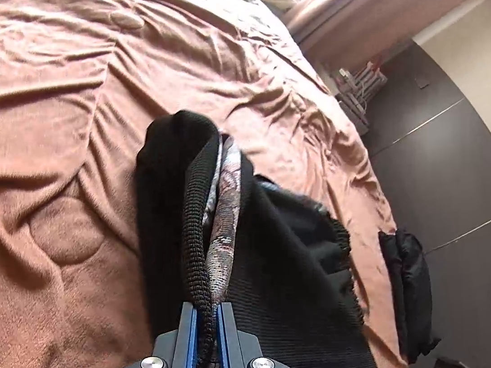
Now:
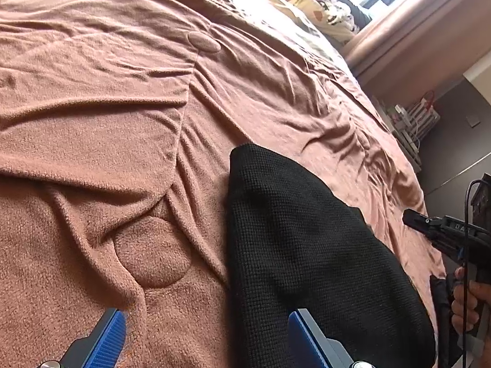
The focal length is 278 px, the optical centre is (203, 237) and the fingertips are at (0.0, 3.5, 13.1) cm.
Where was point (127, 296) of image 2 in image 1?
[43, 275]
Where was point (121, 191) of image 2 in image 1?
[32, 177]
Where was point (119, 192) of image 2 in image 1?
[31, 178]
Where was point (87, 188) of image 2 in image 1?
[1, 179]
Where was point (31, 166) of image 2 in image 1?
out of view
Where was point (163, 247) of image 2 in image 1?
[76, 225]
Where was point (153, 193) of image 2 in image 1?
[64, 175]
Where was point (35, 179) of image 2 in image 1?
out of view
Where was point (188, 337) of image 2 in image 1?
[106, 309]
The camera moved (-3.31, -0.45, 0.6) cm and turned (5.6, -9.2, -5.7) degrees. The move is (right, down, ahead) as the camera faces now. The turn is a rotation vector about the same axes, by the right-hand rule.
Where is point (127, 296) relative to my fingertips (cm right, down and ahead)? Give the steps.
In image 1: (43, 275)
Lens distortion: too large to triangulate
Depth ~ 16.1 cm
Right of the camera ~ -4.6 cm
Down from the camera ~ 3.6 cm
Offset = (right, down, depth) - fingertips = (-4.6, 3.6, 16.1) - (0.0, 3.5, 13.1) = (-4.6, 0.1, 3.0) cm
Would the fingertips close on that exact spot? no
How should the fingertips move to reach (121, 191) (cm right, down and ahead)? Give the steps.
In image 1: (32, 177)
Lens distortion: too large to triangulate
Depth ~ 18.6 cm
Right of the camera ~ -5.7 cm
Down from the camera ~ -3.2 cm
Offset = (right, down, depth) - fingertips = (-5.7, -3.2, 18.6) - (0.0, 3.5, 13.1) = (-5.7, -6.7, 5.5) cm
Would the fingertips close on that exact spot? no
